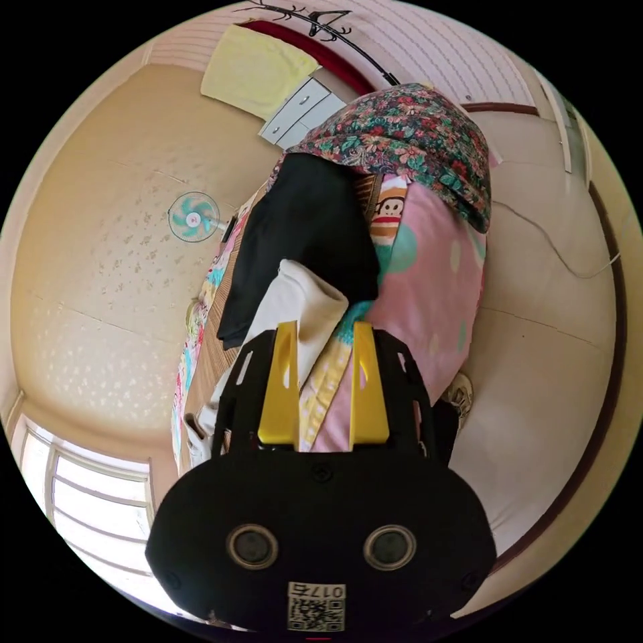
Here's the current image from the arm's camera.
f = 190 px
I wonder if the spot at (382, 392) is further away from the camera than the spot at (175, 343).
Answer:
no
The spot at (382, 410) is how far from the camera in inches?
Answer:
That's 2.6 inches.
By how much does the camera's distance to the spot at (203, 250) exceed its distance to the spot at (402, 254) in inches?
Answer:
I'd say 46.6 inches.
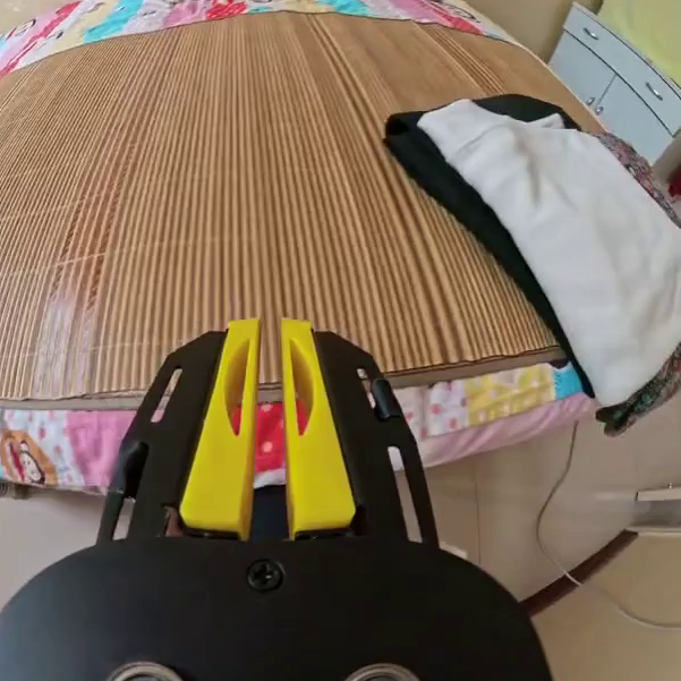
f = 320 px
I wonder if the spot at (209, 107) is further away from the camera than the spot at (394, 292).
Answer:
yes
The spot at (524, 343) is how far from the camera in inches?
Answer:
That's 12.1 inches.
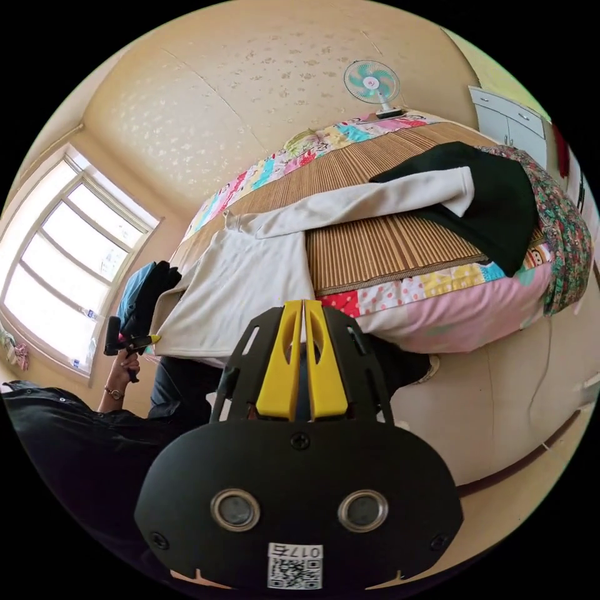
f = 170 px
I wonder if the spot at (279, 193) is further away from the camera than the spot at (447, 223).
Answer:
yes
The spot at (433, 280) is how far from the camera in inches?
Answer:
That's 9.7 inches.
